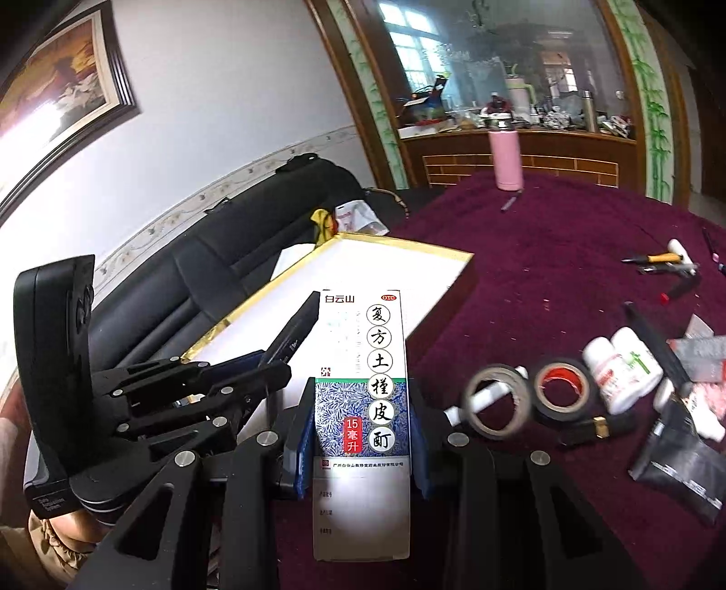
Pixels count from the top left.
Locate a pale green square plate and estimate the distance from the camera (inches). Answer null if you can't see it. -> null
